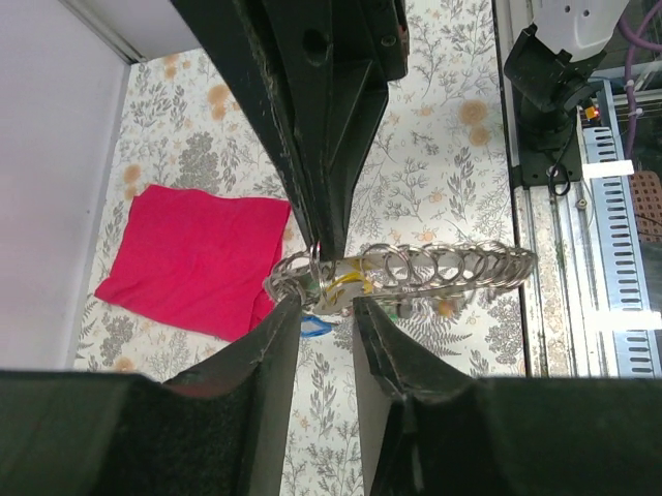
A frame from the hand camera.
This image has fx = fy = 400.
Question: How far does point column 295, row 208 lie from the point of view of this shot?
Answer: 151mm

Question: How far does point column 542, row 85 lie from the point of view of this shot?
Answer: 426mm

Question: How far does point column 619, row 237 lie from the point of view of this shot?
Answer: 476mm

Question: How far does point column 134, row 255 lie from the point of view of this shot?
Answer: 672mm

